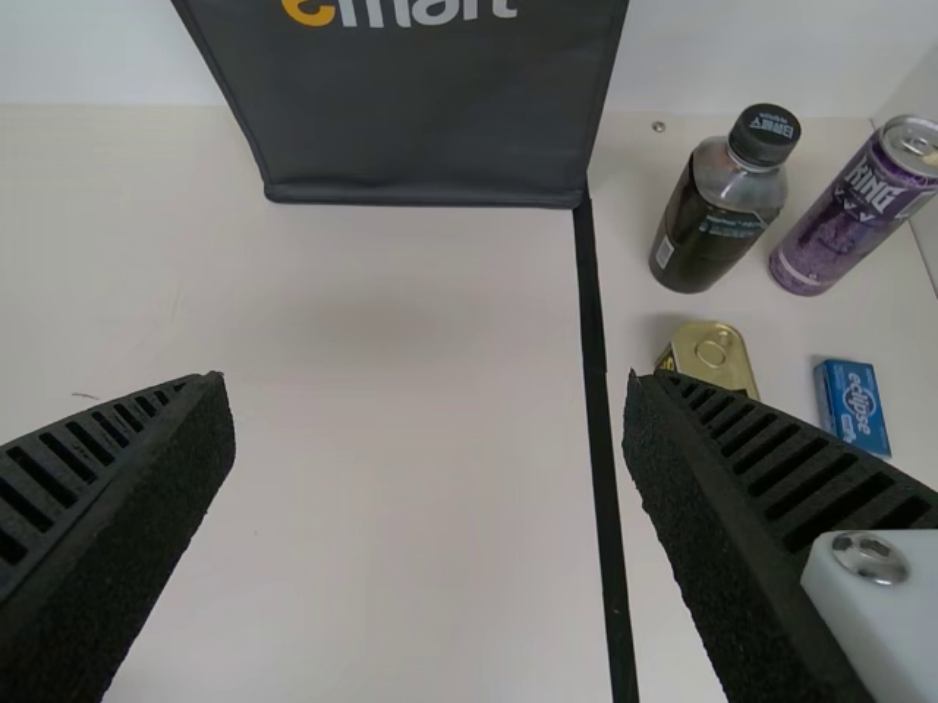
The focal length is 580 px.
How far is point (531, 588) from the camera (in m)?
0.403
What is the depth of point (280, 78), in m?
0.418
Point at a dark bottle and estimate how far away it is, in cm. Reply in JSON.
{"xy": [717, 213], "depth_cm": 40.5}
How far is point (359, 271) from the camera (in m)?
0.509
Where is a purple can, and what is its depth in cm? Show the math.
Pixel: (858, 204)
Edges: (832, 181), (891, 232)
Span in pixels = √((891 - 832)² + (232 - 181)²) = 78 px
Real span ≈ 5.4 cm
Distance from the camera = focal length · real span / span in pixels = 580 · 5.4 / 78 = 40.2 cm
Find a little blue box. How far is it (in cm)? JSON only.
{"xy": [855, 407], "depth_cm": 44.2}
